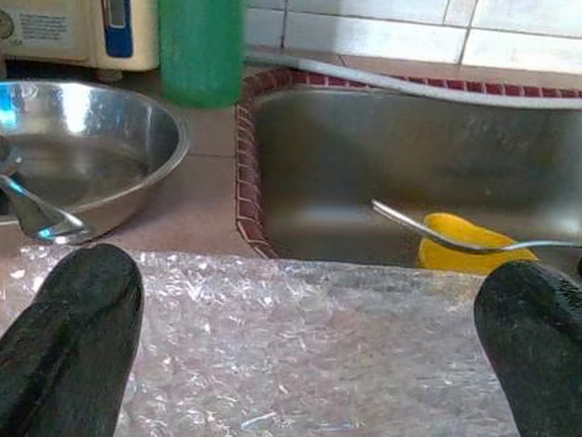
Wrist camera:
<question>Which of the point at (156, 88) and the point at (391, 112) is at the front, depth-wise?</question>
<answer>the point at (156, 88)</answer>
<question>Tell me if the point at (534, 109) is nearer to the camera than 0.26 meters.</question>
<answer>no</answer>
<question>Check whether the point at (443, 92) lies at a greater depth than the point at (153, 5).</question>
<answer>yes</answer>
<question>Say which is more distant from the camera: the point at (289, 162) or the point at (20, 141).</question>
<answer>the point at (289, 162)</answer>
